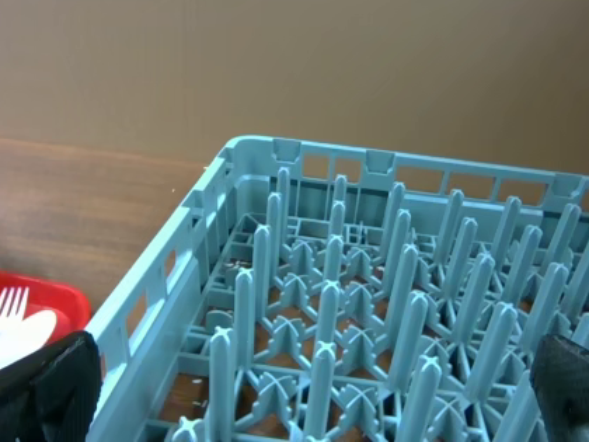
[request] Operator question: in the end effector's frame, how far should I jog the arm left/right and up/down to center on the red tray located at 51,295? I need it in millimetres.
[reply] It's 208 millimetres to the left and 150 millimetres down.
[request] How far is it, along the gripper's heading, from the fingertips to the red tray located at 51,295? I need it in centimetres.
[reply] The red tray located at 51,295 is 21.1 centimetres ahead.
